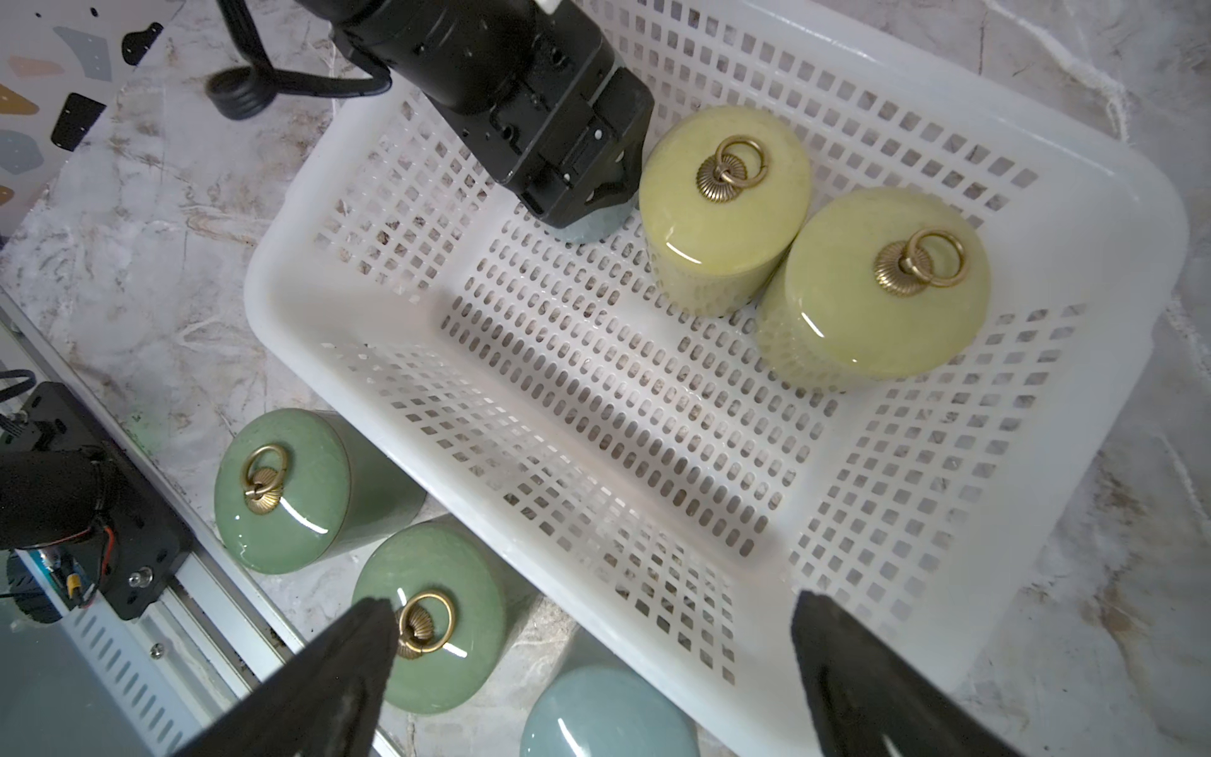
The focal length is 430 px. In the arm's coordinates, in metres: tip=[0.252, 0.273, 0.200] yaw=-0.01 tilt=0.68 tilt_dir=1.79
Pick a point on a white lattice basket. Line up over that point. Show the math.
White lattice basket: at (678, 490)
Spot straight below the gripper: (645, 527)
Error right in the picture ≈ 0.020 m
Error up in the picture ≈ 0.018 m
Picture right, in the arm's axes = (cos(yaw), sin(yaw)) = (cos(-0.01), sin(-0.01)) = (1.000, -0.010)
Picture up, in the arm's axes = (-sin(yaw), cos(yaw)) = (0.010, 1.000)
Move = error right · picture right + error up · picture up = 0.020 · (1.000, -0.010) + 0.018 · (0.010, 1.000) = (0.020, 0.018) m
Target = tip + move = (0.252, 0.273) + (0.020, 0.018) = (0.272, 0.291) m
Distance to move = √(0.020² + 0.018²) = 0.027 m
Already lined up (within 0.02 m)? 0.027 ≥ 0.02, so no
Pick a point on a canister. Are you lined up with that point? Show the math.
Canister: at (725, 185)
Spot straight below the gripper: (645, 527)
Error right in the picture ≈ 0.043 m
Error up in the picture ≈ 0.148 m
Picture right, in the arm's axes = (cos(yaw), sin(yaw)) = (cos(-0.01), sin(-0.01)) = (1.000, -0.010)
Picture up, in the arm's axes = (-sin(yaw), cos(yaw)) = (0.010, 1.000)
Move = error right · picture right + error up · picture up = 0.043 · (1.000, -0.010) + 0.148 · (0.010, 1.000) = (0.044, 0.148) m
Target = tip + move = (0.252, 0.273) + (0.044, 0.148) = (0.296, 0.421) m
Distance to move = √(0.044² + 0.148²) = 0.154 m
Lined up (within 0.02 m)? 0.154 ≥ 0.02, so no
